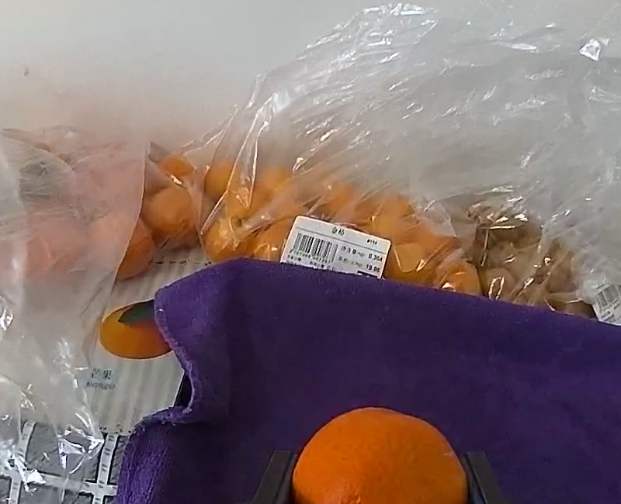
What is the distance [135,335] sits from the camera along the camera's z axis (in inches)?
9.41

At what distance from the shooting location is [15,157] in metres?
0.228

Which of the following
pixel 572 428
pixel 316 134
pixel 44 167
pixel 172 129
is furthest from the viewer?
pixel 172 129

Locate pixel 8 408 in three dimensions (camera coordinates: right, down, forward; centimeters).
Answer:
(-14.1, 6.2, 17.9)

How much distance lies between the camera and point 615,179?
28.0cm

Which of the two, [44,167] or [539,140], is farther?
[539,140]

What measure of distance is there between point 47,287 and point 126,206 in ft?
0.199

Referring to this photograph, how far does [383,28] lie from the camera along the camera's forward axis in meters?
0.237

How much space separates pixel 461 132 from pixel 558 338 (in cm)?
14.0

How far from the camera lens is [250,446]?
19.0 cm

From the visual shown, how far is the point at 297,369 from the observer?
0.723ft

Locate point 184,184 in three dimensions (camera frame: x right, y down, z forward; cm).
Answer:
(-7.9, -4.4, 29.2)

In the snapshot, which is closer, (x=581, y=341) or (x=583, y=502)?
(x=583, y=502)

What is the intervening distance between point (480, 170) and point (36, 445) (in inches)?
11.59

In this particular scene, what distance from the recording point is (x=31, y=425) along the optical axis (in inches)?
7.05

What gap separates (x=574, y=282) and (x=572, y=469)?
0.375ft

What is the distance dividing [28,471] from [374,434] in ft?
0.543

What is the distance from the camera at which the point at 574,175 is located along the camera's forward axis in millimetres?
288

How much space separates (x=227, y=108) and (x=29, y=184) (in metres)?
0.142

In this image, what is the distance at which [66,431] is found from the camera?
159mm

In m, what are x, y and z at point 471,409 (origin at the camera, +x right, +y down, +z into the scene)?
(0.079, 0.076, 0.216)

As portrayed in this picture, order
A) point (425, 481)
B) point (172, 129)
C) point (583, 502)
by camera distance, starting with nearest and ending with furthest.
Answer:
1. point (425, 481)
2. point (583, 502)
3. point (172, 129)

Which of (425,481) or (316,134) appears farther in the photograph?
(316,134)
